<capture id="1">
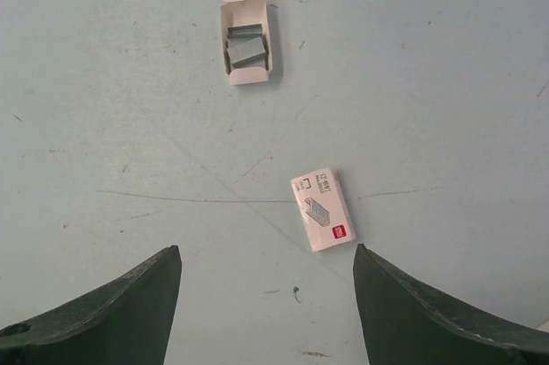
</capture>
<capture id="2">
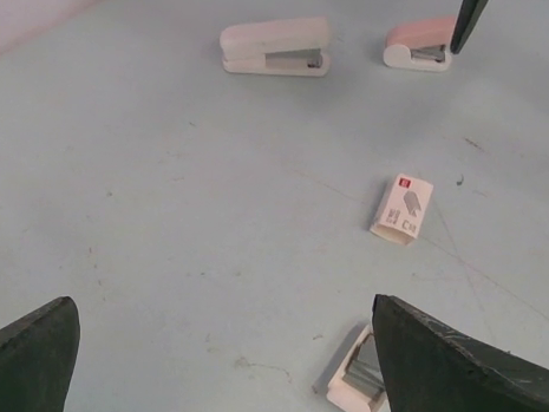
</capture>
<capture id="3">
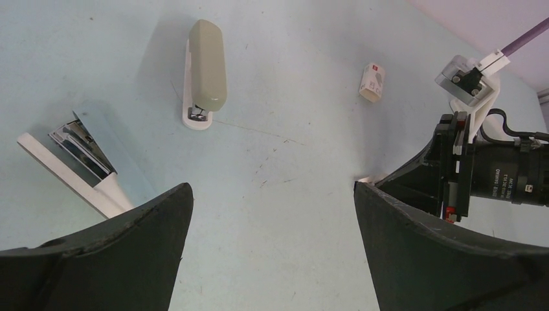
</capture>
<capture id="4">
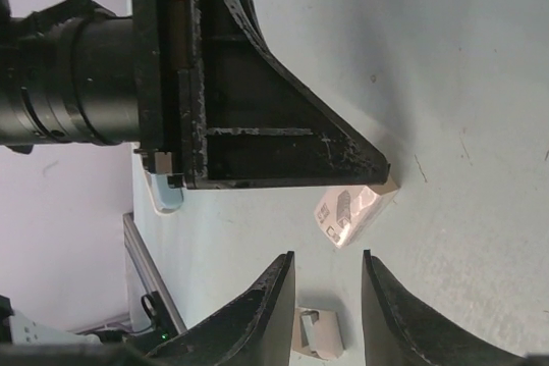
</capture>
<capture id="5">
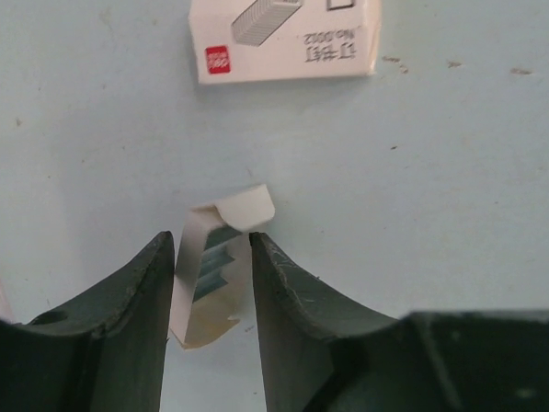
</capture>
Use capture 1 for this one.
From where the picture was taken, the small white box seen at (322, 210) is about 0.268 metres away.
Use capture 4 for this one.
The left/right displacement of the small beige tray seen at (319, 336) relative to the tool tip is 0.007 metres left.
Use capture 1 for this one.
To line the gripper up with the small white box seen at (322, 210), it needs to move 0.039 metres right.
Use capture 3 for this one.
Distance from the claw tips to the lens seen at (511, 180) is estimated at 0.230 metres.
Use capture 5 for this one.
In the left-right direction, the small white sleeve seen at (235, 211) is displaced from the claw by 0.008 metres right.
